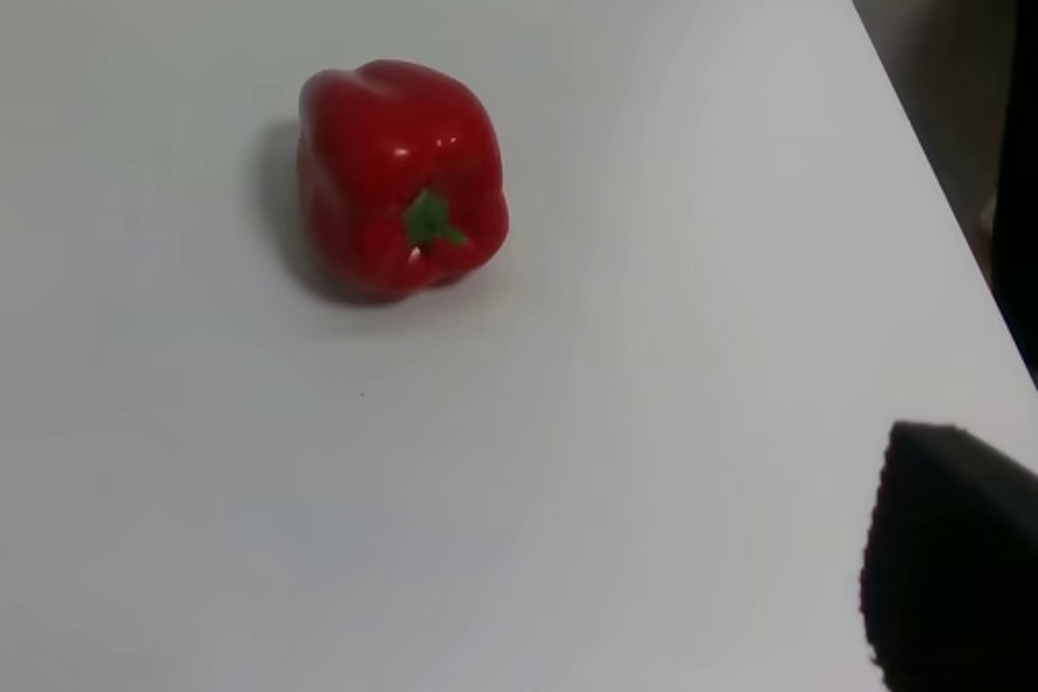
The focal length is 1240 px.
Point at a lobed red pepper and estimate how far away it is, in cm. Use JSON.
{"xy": [398, 161], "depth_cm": 41.4}
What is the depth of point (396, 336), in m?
0.445
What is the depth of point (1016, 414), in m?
0.433
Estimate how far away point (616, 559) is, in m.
0.394
